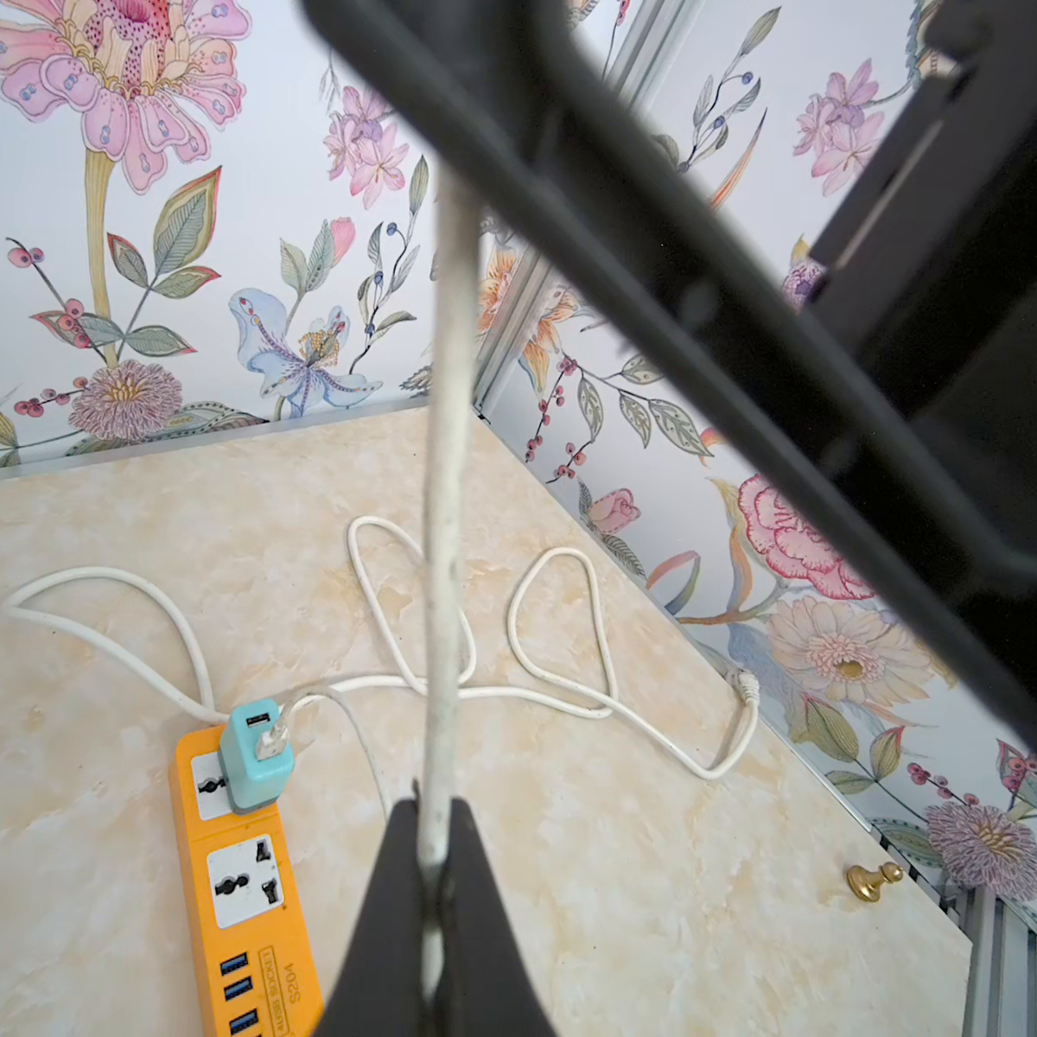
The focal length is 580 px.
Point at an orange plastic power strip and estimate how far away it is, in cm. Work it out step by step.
Position in the image: (254, 963)
Edge pixels: (185, 892), (292, 877)
Apparent span = √((292 − 185)² + (892 − 877)²) = 108 px
True span ≈ 5.4 cm
Depth = focal length × true span / apparent span = 580 × 5.4 / 108 = 29.0 cm
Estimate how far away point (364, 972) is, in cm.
6.3
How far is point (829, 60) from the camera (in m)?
0.509
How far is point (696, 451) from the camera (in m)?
0.660
